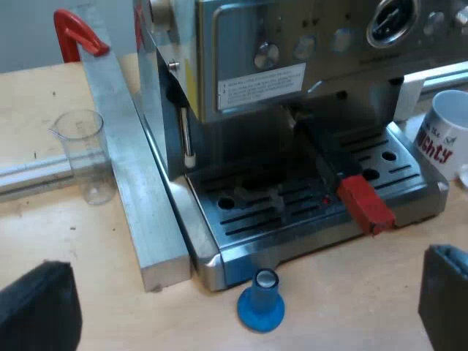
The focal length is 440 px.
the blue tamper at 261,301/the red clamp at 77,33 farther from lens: red clamp
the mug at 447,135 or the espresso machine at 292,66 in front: espresso machine
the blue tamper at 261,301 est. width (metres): 0.048
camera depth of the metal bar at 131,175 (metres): 0.532
